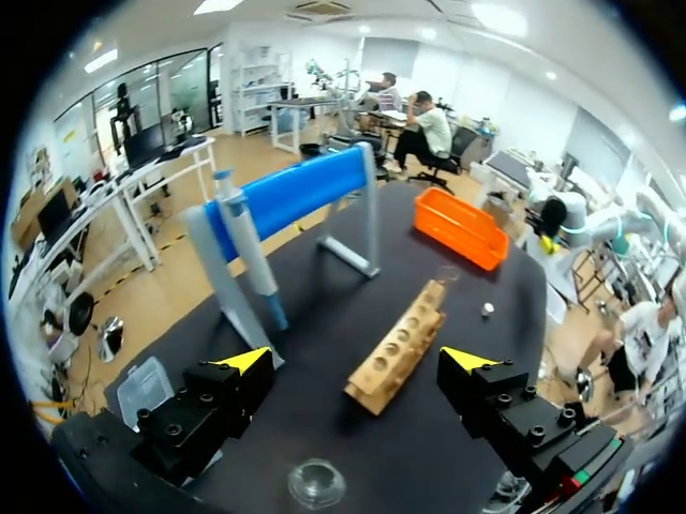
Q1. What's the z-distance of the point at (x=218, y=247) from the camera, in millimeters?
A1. 199 mm

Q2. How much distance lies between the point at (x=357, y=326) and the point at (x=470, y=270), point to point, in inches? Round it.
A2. 14 in

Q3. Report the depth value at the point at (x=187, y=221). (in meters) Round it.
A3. 0.17 m

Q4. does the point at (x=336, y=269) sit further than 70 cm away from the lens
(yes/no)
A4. No

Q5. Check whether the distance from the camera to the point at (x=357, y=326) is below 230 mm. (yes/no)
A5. No

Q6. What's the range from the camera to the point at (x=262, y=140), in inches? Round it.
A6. 125 in

